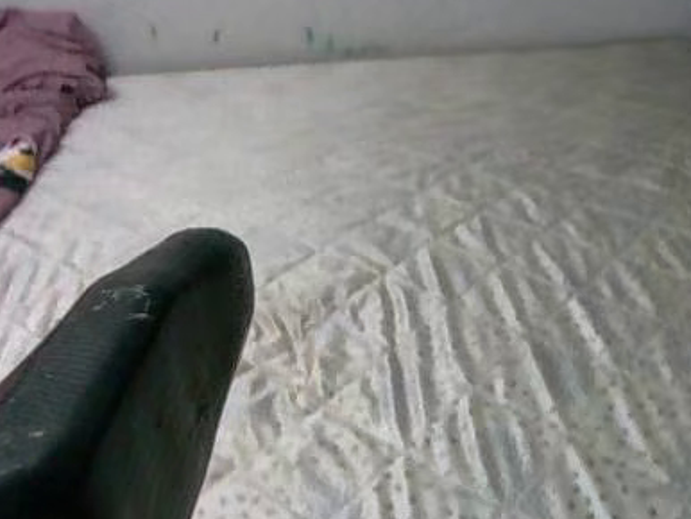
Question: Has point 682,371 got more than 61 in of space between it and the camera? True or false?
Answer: False

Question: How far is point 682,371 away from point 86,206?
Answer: 30.8 in

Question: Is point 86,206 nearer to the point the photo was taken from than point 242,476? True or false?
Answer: False

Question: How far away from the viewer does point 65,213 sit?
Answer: 40.2 in

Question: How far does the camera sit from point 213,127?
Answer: 48.0 in

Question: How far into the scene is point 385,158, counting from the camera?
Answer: 42.4 in

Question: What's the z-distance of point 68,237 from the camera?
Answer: 38.0 in

